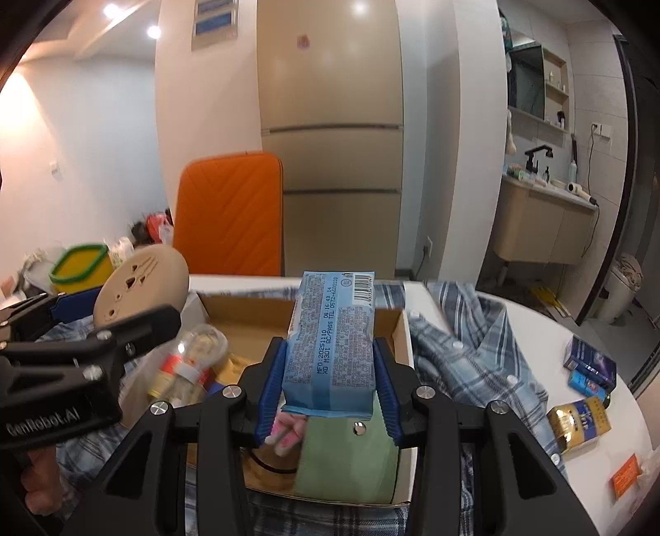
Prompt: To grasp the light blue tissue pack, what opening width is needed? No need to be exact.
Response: 38mm

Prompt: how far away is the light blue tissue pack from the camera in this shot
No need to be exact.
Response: 101mm

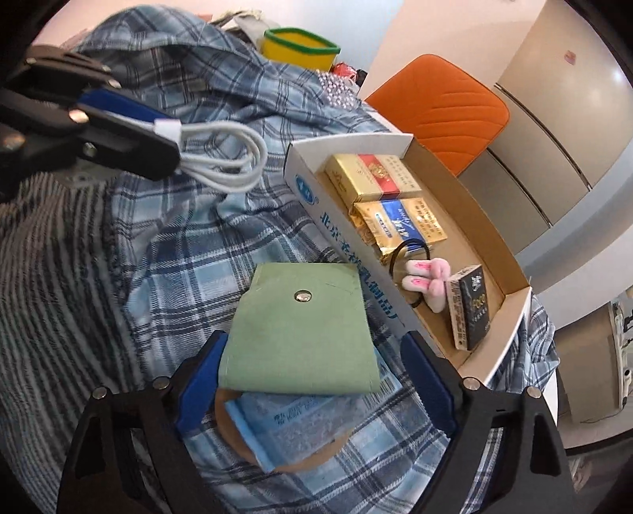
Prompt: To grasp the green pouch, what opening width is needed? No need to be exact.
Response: 68mm

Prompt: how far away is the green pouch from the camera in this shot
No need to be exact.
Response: 105mm

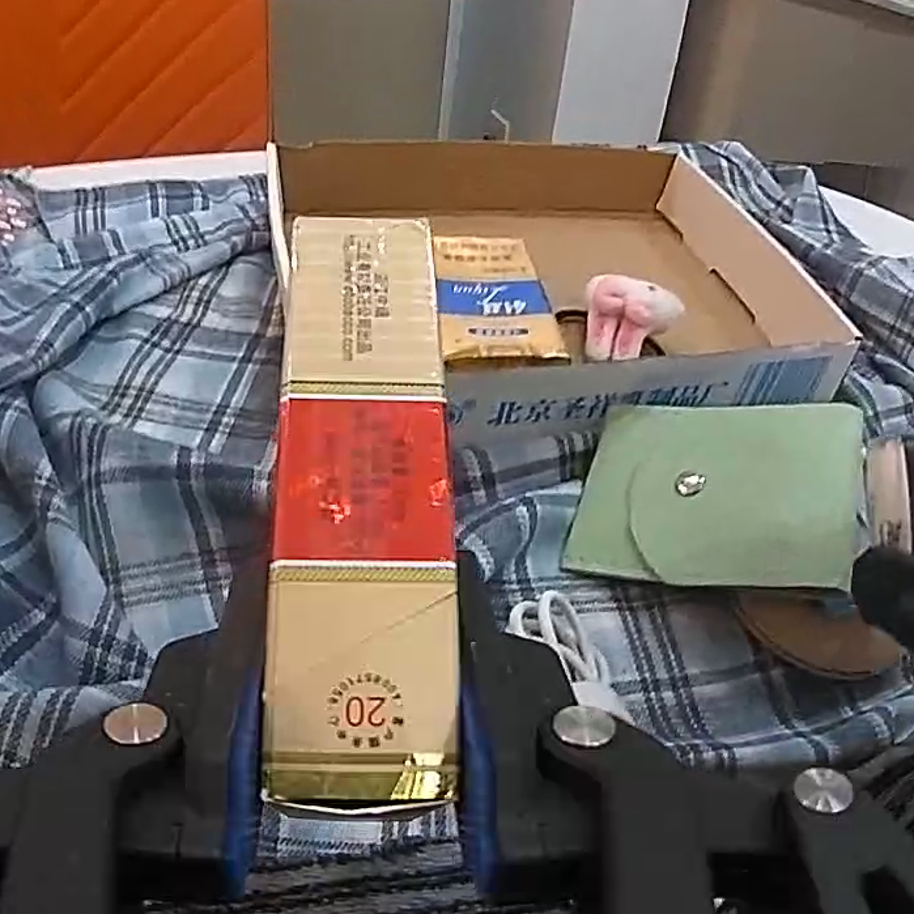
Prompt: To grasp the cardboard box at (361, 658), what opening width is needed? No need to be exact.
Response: 22mm

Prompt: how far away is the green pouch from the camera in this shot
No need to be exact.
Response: 240mm

